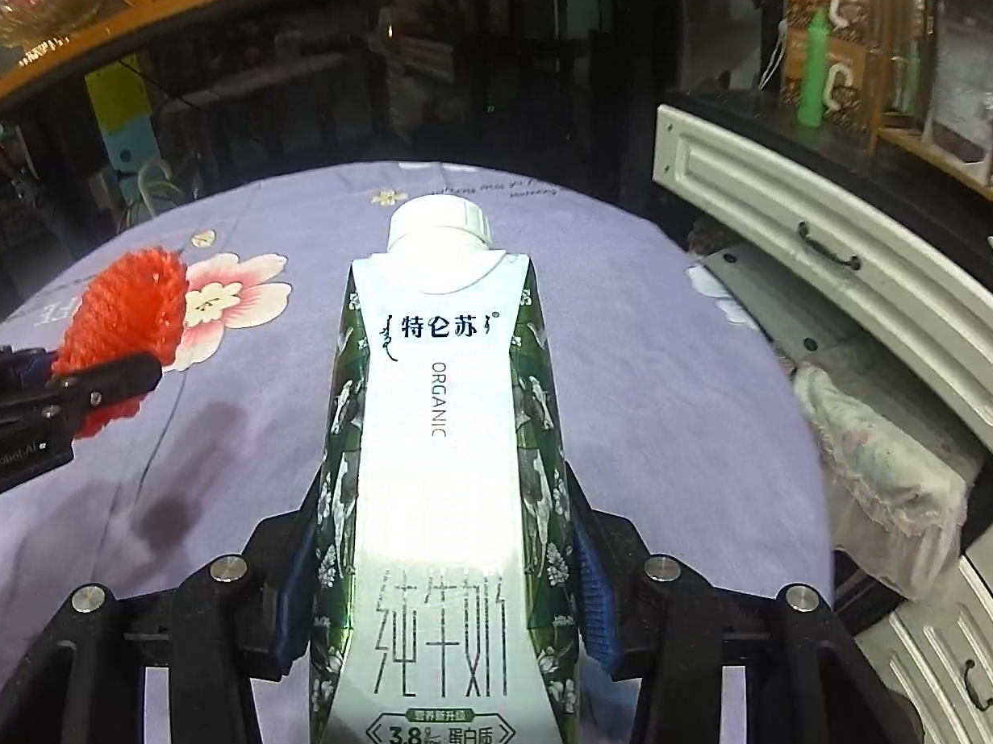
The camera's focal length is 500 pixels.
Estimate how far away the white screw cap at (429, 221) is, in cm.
13.0
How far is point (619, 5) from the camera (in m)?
1.07
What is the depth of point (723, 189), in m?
0.66
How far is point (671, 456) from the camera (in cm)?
22.7
